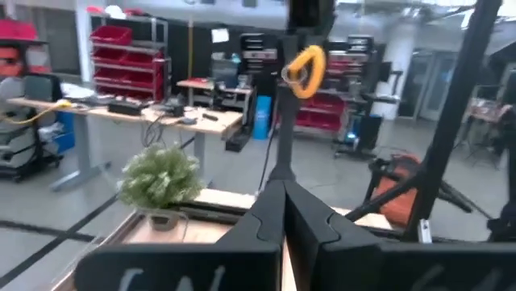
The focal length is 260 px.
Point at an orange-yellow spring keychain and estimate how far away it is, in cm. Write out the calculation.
Location: (294, 71)
Edges: (296, 57), (320, 84)
Size in pixels = √((320 - 296)² + (84 - 57)²) = 36 px
True size ≈ 4.1 cm
Distance = focal length × true size / size in pixels = 260 × 4.1 / 36 = 29.6 cm
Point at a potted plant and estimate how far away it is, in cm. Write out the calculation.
Location: (160, 184)
Edges: (140, 209), (183, 151)
Size in pixels = √((183 - 140)² + (209 - 151)²) = 72 px
True size ≈ 17.0 cm
Distance = focal length × true size / size in pixels = 260 × 17.0 / 72 = 61.4 cm
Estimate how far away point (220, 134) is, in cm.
194.3
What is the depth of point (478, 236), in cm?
234.8
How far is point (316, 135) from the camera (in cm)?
449.2
